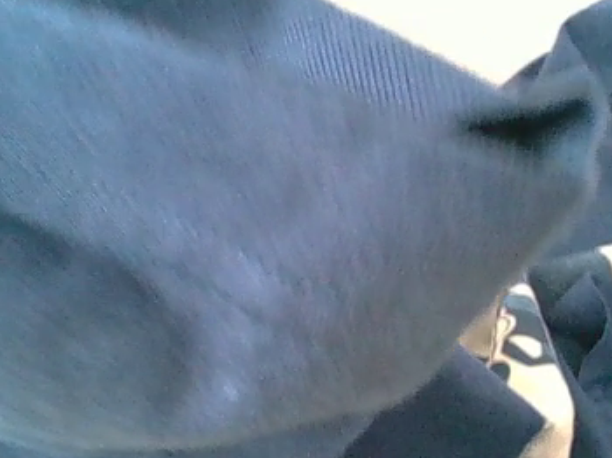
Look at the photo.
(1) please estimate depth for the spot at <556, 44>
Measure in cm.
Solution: approx. 42.8 cm
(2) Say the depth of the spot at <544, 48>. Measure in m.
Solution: approx. 0.478 m
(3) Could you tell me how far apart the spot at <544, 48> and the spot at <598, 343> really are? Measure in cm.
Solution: approx. 25.6 cm
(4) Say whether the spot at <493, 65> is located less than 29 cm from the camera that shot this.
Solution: no
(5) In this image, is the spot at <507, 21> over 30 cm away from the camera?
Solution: yes
